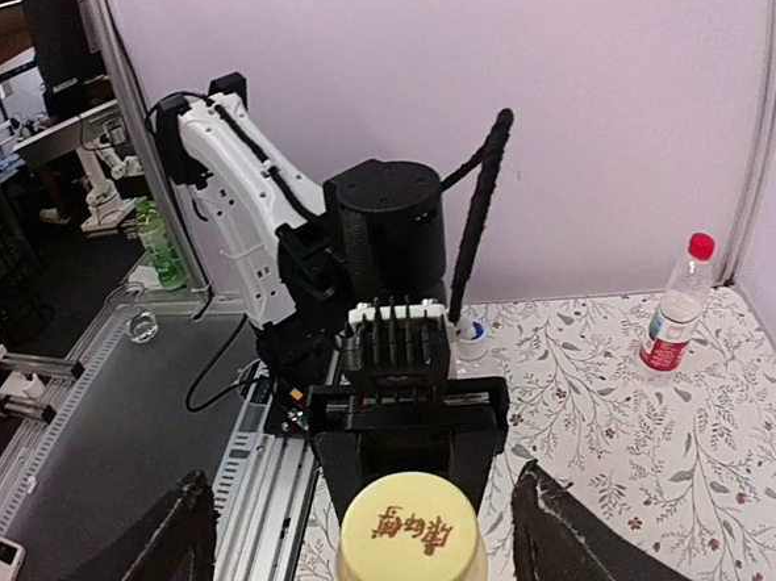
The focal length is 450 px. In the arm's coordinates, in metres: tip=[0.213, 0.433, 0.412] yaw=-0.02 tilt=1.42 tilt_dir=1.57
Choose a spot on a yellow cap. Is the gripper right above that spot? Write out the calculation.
Yellow cap: pixel (412, 544)
Going straight down, the gripper lands at: (362, 492)
Gap right in the picture ≈ 0.009 m
Gap up in the picture ≈ -0.016 m
Picture right, in the arm's axes = (cos(yaw), sin(yaw)) = (cos(-0.02), sin(-0.02)) = (1.000, -0.020)
Picture up, in the arm's axes = (-sin(yaw), cos(yaw)) = (0.020, 1.000)
Move = gap right × picture right + gap up × picture up = 0.009 × (1.000, -0.020) + (-0.016) × (0.020, 1.000) = (0.009, -0.016) m
Goal = tip + move = (0.213, 0.433) + (0.009, -0.016) = (0.222, 0.417) m
Distance to move = √(0.009² + (-0.016)²) = 0.018 m
Lined up (within 0.02 m)? 0.018 < 0.02, so yes
